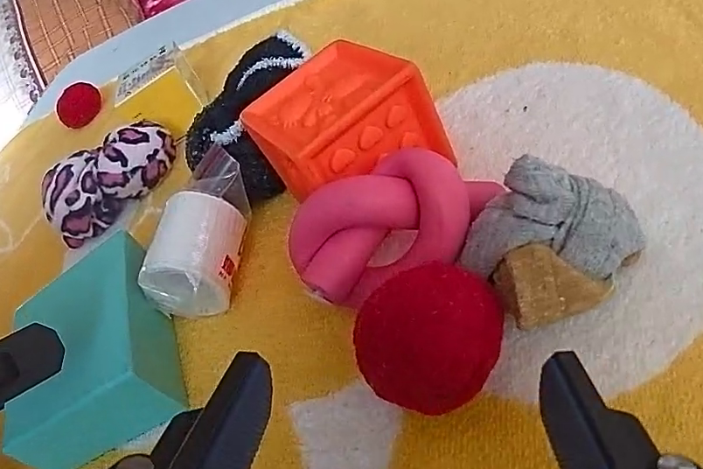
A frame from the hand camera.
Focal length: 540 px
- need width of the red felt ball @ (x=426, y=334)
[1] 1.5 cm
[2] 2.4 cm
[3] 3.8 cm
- [3]
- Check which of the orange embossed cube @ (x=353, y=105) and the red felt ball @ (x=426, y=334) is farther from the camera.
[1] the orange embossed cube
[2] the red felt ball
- [1]
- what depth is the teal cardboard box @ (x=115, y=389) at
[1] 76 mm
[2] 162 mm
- [2]
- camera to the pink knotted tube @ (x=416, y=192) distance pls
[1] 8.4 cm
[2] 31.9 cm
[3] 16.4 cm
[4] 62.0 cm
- [3]
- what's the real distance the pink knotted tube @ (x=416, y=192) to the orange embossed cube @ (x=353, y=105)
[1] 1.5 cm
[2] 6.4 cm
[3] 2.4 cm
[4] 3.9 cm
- [4]
